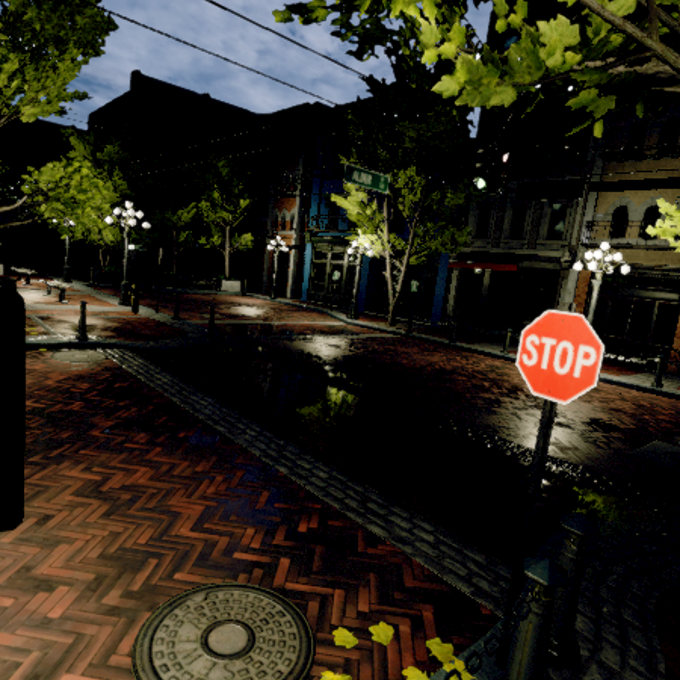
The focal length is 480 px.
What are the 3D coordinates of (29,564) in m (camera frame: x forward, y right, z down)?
(3.28, -2.18, 1.57)

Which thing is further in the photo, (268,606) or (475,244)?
(475,244)

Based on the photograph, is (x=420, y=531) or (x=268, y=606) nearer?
(x=268, y=606)

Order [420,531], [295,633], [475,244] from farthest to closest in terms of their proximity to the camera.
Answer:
[475,244]
[420,531]
[295,633]

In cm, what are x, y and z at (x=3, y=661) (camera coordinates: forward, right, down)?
(250, -181, 173)

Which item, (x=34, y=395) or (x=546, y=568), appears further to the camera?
(x=34, y=395)

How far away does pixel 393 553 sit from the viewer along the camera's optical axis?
3980 millimetres

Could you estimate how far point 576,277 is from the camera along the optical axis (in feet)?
59.7

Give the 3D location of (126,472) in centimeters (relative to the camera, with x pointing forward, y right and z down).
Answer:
(482, -218, 135)

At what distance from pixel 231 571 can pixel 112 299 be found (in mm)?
17644

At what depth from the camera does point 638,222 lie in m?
17.2

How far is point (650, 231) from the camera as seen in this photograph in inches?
510

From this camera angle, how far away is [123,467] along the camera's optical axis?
4920 millimetres

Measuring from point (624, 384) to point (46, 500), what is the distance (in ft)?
44.1

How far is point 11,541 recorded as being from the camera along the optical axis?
11.5 feet

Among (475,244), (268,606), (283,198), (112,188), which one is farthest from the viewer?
(283,198)

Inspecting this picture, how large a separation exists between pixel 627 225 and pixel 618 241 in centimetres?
145

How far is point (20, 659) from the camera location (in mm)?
2523

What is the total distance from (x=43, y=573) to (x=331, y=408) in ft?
16.7

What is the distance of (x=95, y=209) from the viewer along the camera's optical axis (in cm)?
1064

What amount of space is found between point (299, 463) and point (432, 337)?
43.7 ft

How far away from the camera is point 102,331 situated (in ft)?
38.7

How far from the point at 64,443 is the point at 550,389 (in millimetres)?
5149
